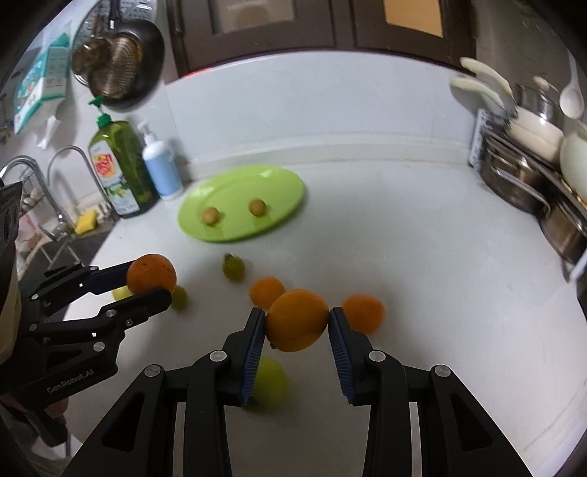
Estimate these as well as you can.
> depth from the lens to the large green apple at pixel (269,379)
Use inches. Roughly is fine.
Roughly 6 in from the viewpoint.
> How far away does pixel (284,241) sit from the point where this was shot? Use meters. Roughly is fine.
I'd say 0.30 m.
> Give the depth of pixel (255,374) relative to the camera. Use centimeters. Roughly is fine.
I'd say 8 cm.
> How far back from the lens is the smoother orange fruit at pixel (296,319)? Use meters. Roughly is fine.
Roughly 0.10 m.
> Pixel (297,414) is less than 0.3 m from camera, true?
Yes
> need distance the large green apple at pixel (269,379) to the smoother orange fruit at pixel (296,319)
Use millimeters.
~72 mm
